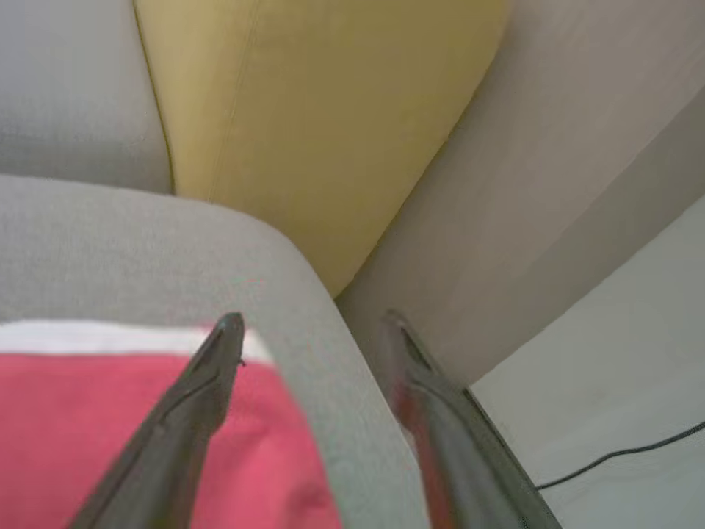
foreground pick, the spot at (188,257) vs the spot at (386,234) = spot at (188,257)
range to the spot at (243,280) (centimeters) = 24.7
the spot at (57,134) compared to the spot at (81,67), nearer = spot at (57,134)
